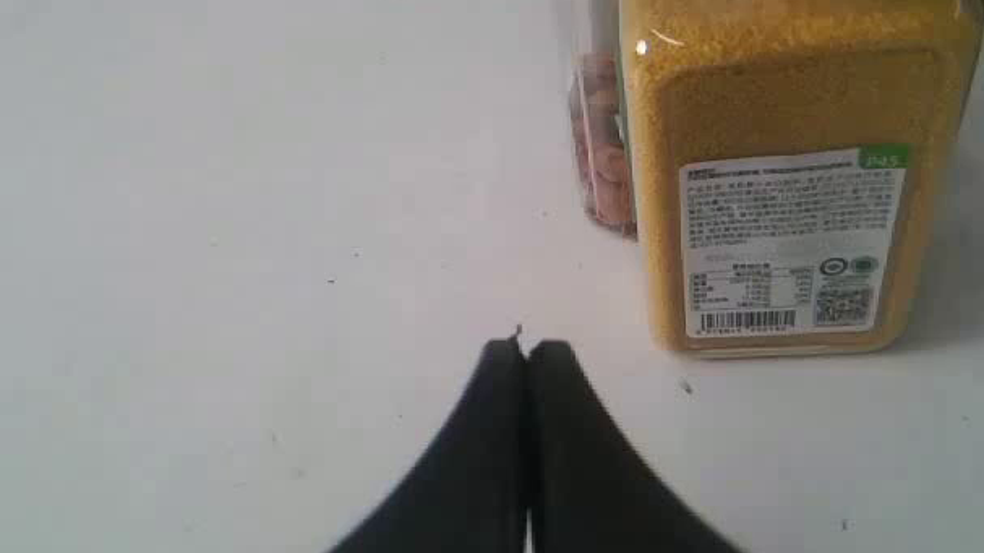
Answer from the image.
Give a pixel on the grain bottle, and its distance along the optical axis in centimeters.
[795, 140], 20 cm
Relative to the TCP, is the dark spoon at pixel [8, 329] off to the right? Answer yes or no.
I can't see the dark spoon here.
